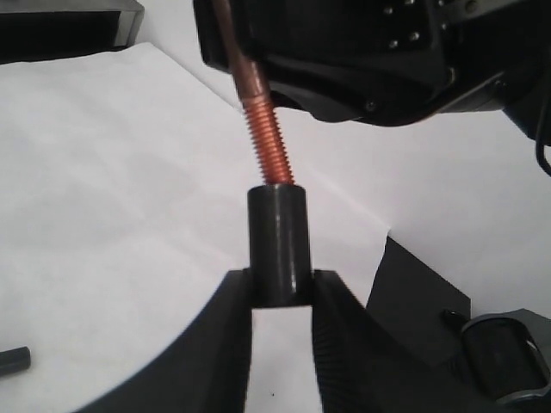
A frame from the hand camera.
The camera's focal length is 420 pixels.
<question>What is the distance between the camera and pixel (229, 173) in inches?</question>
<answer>25</answer>
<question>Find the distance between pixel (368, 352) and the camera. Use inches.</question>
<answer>3</answer>
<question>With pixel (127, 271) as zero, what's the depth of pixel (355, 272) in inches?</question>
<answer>7</answer>
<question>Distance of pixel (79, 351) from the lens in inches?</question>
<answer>14</answer>
